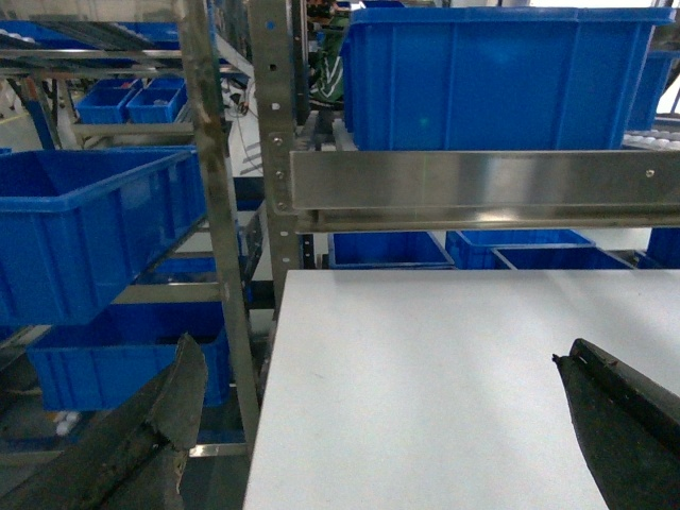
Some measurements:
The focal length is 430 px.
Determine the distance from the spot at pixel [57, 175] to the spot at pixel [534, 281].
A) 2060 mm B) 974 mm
B)
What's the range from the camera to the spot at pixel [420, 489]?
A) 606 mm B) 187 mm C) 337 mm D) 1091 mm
C)
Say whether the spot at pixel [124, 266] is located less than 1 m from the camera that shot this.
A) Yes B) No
A)
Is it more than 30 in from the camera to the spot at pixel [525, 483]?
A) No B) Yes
A)
